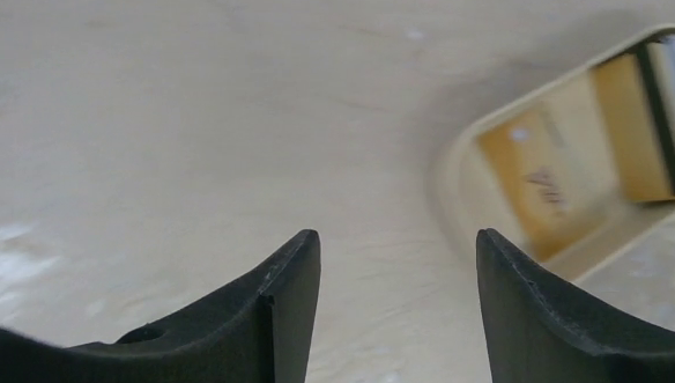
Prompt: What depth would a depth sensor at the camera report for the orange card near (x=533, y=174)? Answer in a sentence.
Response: I'd estimate 29.7 centimeters.

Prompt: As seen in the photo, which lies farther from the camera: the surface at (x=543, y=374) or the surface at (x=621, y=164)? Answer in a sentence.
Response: The surface at (x=621, y=164) is further away.

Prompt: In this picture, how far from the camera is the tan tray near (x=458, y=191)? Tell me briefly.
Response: 29.5 centimeters, roughly.

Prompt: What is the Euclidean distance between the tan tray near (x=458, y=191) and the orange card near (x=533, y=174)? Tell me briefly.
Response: Just about 4.9 centimeters.

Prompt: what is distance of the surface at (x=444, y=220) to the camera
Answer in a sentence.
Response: I'd estimate 29.4 centimeters.

